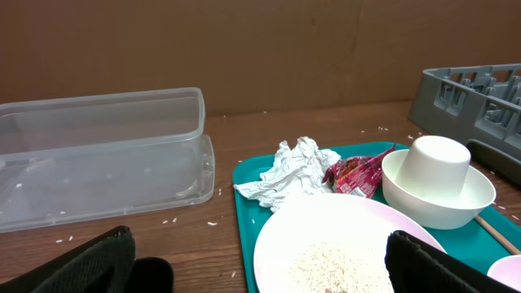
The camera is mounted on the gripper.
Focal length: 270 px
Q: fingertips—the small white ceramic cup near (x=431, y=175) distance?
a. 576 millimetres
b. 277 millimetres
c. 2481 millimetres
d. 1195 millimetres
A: b
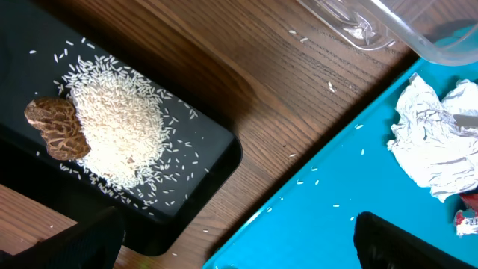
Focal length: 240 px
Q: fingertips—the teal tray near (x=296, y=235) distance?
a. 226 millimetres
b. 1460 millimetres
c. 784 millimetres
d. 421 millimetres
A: a
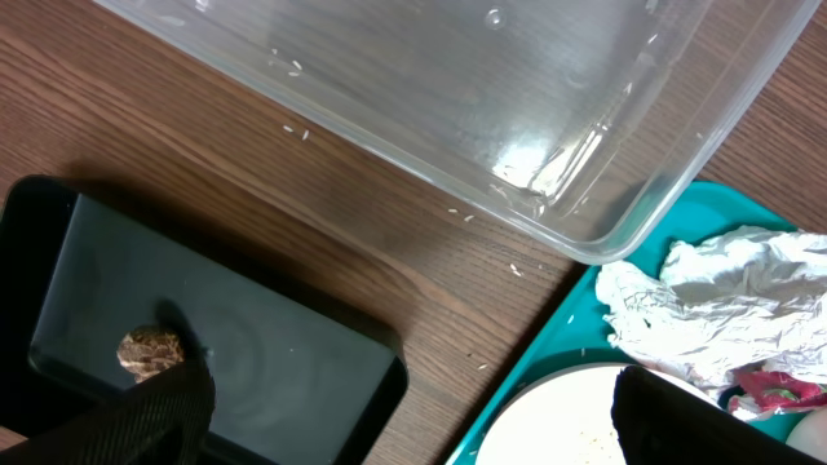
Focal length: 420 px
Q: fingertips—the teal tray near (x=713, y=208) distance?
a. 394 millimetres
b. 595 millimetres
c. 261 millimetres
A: c
